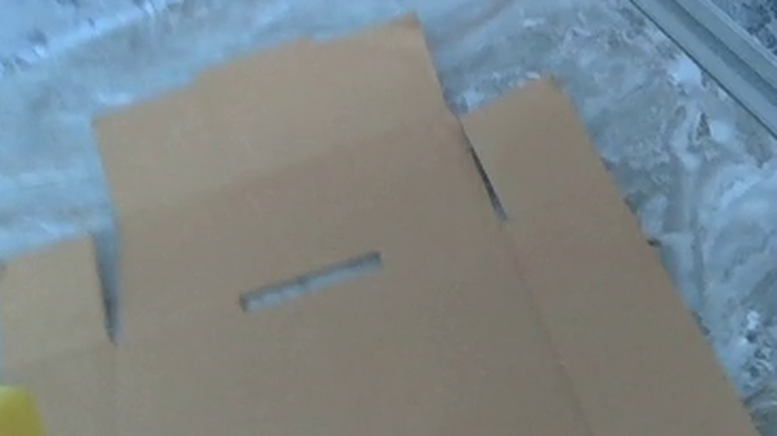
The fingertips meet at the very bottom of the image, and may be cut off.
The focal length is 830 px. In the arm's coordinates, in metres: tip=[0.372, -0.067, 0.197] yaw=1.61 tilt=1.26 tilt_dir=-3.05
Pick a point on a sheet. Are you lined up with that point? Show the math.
Sheet: pixel (367, 382)
Spot straight below the gripper: below the picture
Gap right in the picture ≈ -0.058 m
Gap up in the picture ≈ 0.105 m
Picture right, in the arm's axes = (cos(yaw), sin(yaw)) = (cos(1.61), sin(1.61)) = (-0.039, 0.999)
Picture up, in the arm's axes = (-sin(yaw), cos(yaw)) = (-0.999, -0.039)
Move = gap right · picture right + gap up · picture up = -0.058 · (-0.039, 0.999) + 0.105 · (-0.999, -0.039) = (-0.103, -0.062) m
New position = tip + move = (0.372, -0.067) + (-0.103, -0.062) = (0.269, -0.129) m
Distance to move = √((-0.103)² + (-0.062)²) = 0.120 m
Lined up (within 0.02 m)? 0.120 ≥ 0.02, so no
